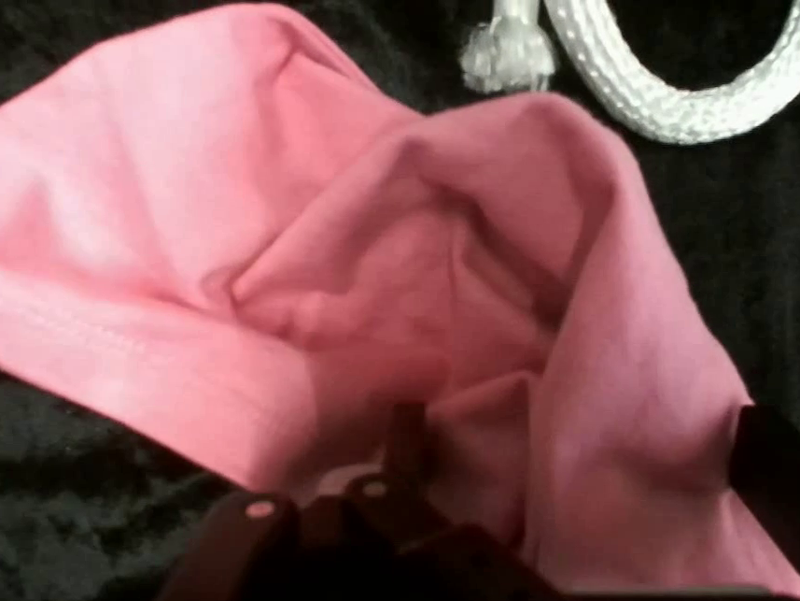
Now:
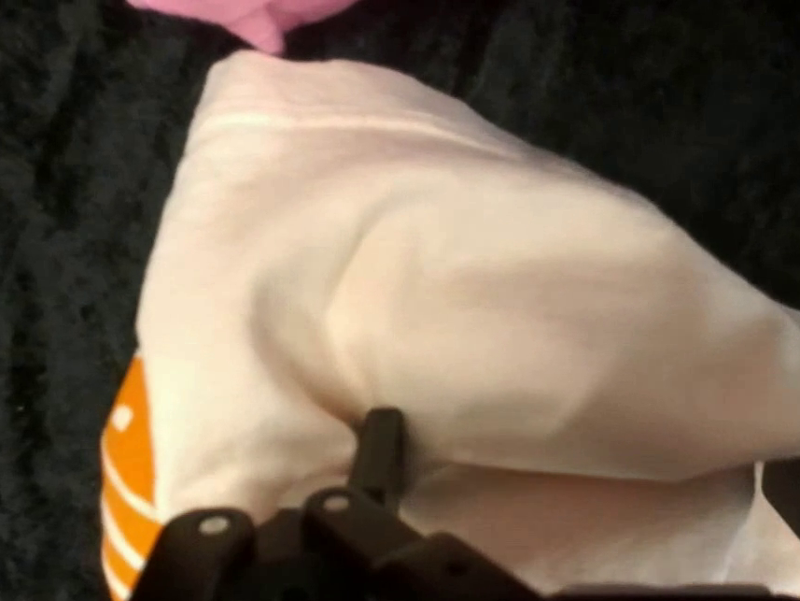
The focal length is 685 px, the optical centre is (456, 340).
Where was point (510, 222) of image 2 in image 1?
out of view
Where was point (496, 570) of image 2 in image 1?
on the gripper
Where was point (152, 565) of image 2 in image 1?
on the gripper
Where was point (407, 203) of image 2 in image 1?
out of view
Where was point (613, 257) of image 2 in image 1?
out of view
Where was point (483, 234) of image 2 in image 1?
out of view
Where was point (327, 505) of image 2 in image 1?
on the gripper
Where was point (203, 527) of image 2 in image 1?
on the gripper
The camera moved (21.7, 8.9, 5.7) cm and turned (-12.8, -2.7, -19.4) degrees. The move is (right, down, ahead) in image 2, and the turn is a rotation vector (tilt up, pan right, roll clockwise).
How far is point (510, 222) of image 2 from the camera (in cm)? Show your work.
Same point in image 1: out of view, so can't triangulate
Depth by eye ≈ 14.2 cm
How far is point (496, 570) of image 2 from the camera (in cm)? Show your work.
Same point in image 1: it moves with the camera, so can't triangulate
Depth by eye ≈ 9.1 cm
